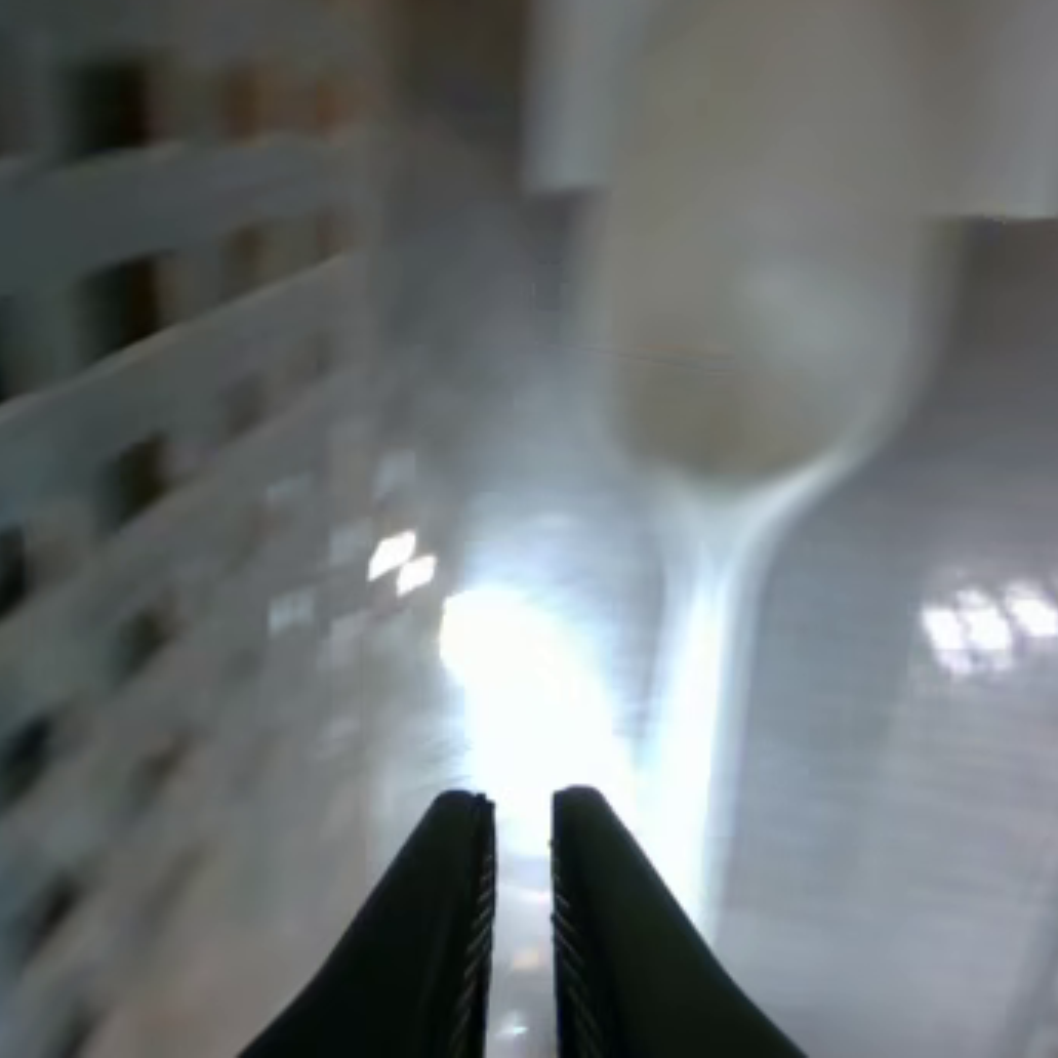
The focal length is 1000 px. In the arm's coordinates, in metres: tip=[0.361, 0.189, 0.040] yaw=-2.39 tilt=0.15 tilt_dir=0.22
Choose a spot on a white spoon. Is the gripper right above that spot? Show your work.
White spoon: pixel (770, 238)
Spot straight below the gripper: (552, 625)
Error right in the image ≈ 0.026 m
Error up in the image ≈ 0.054 m
Image right, in the arm's axes = (cos(yaw), sin(yaw)) = (cos(-2.39), sin(-2.39)) = (-0.731, -0.683)
Image up, in the arm's axes = (-sin(yaw), cos(yaw)) = (0.683, -0.731)
Move = error right × image right + error up × image up = 0.026 × (-0.731, -0.683) + 0.054 × (0.683, -0.731) = (0.018, -0.057) m
Target = tip + move = (0.361, 0.189) + (0.018, -0.057) = (0.379, 0.132) m
Distance to move = √(0.018² + (-0.057)²) = 0.060 m
Lined up (within 0.02 m)? 0.060 ≥ 0.02, so no
